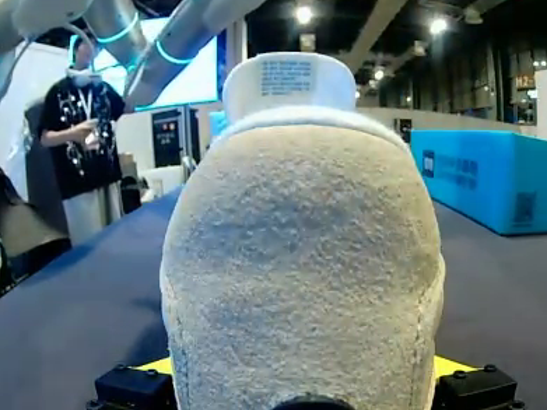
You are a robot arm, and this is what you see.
Work out how far the point at column 416, row 269 is from the point at column 476, row 73. I need it in centimeters. Just the number.
Answer:
723.7
distance camera the point at column 416, row 269
I need it in centimeters. Just the number.
Answer:
5.6
What's the distance to the point at column 476, row 73 from the camera position? I need it in centimeters. Just the number.
Answer:
494.8
Of the point at column 128, row 144 and the point at column 72, row 255, which is a longer way from the camera?
Answer:
point at column 128, row 144
Range to the point at column 62, row 263? I need it in centimeters. Just the number.
Answer:
33.2
Would you say the point at column 151, row 281 is behind the point at column 462, row 198, depth-wise, from the camera's view? Return a boolean.
Answer:
false
The point at column 62, row 263 to the point at column 151, row 281, how far? I need it in centimeters. Just the number.
Answer:
19.2
